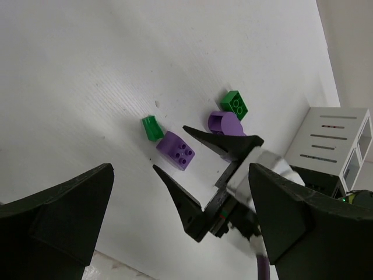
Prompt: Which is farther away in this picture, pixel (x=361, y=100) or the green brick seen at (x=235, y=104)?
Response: pixel (x=361, y=100)

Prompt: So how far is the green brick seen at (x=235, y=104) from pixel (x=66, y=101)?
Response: 26.1 centimetres

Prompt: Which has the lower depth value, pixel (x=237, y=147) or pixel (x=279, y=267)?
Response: pixel (x=279, y=267)

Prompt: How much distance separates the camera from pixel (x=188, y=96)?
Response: 35.0 centimetres

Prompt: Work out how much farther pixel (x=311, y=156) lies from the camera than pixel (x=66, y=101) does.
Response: 26.8 centimetres

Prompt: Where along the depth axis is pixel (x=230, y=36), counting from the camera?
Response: 38.8 centimetres

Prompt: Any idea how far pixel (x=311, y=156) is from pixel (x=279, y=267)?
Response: 48.0 centimetres

